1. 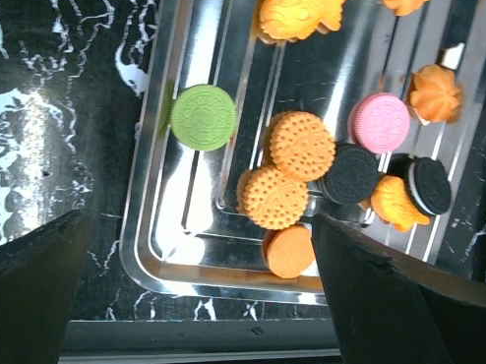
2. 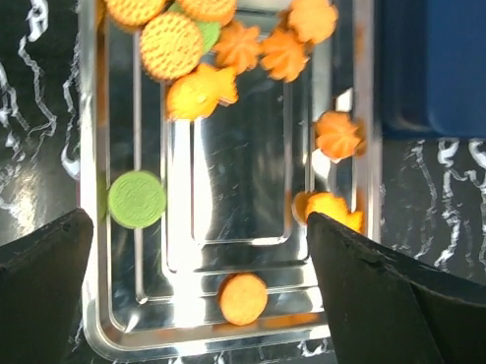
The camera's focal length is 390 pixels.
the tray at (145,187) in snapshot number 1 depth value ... 25.9 cm.
